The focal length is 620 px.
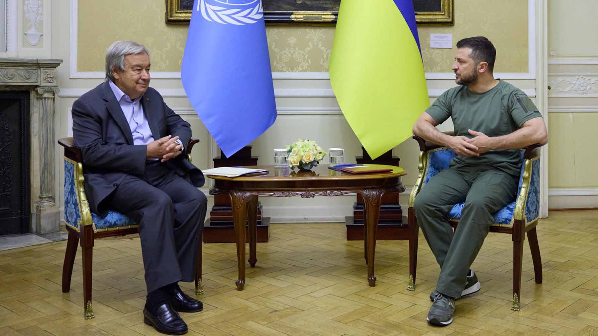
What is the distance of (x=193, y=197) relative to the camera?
2709 millimetres

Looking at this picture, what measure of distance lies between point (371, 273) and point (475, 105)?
0.93 meters

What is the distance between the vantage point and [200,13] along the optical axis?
3986 millimetres

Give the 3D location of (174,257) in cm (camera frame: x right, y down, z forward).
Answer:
(-50, 36, 248)

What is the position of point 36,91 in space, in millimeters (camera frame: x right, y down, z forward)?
(-1801, -526, 4219)

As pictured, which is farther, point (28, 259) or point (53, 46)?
point (53, 46)

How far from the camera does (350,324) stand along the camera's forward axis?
242 cm

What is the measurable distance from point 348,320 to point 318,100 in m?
2.41

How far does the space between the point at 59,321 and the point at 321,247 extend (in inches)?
69.1

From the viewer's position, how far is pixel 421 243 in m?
3.91

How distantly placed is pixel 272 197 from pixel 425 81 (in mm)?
1445

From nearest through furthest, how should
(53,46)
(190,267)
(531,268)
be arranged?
(190,267)
(531,268)
(53,46)

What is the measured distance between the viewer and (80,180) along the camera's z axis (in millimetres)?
2592

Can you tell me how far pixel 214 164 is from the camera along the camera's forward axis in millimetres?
4180

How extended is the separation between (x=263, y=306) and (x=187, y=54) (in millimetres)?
1980

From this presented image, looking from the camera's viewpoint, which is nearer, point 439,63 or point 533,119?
point 533,119

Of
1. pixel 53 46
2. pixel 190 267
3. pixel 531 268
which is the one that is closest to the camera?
pixel 190 267

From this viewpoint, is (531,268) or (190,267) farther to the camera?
(531,268)

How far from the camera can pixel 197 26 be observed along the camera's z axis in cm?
398

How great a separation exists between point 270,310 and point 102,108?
3.73 feet

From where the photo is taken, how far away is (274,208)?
15.4ft

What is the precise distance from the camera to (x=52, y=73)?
4.21 m

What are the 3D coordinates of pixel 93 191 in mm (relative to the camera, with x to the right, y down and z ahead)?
(-862, 99, 2586)
